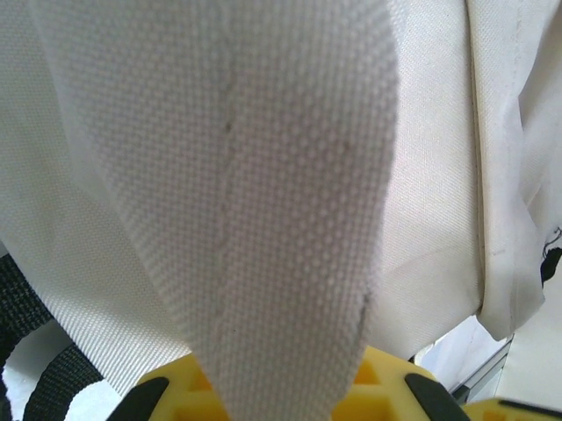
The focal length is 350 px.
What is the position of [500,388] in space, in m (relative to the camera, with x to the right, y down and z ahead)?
(0.432, 0.356, 0.673)

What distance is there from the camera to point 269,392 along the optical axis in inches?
2.26

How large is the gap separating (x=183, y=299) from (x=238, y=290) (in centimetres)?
1.1

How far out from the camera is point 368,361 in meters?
0.07

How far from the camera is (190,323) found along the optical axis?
0.07 meters

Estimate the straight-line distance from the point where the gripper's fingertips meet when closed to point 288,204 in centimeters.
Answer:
5.0

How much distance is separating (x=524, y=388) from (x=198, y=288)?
81.5 cm

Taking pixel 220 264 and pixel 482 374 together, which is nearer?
pixel 220 264

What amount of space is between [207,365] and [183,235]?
0.03 metres

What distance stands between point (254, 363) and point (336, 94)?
0.05 metres

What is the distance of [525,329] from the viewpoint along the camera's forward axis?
0.63m

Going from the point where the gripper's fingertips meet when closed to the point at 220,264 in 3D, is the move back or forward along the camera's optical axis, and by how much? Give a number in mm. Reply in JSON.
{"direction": "back", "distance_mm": 31}

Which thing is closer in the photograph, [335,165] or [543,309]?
[335,165]

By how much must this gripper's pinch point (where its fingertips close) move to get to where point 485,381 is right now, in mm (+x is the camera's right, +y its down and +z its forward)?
(348, 263, 495)

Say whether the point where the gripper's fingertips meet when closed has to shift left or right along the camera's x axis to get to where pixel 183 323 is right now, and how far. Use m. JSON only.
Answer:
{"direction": "left", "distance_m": 0.020}

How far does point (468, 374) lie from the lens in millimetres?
504

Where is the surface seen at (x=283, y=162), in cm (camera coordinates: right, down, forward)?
(0.0, -0.8, 5.7)

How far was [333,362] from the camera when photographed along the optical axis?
60mm

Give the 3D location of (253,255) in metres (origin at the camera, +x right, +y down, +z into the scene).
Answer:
(-0.005, 0.008, 0.060)

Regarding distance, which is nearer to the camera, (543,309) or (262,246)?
(262,246)

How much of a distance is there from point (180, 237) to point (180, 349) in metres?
0.06

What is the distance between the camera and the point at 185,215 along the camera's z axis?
63mm

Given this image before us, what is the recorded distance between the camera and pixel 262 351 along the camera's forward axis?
6.1 centimetres

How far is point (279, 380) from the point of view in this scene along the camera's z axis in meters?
0.06
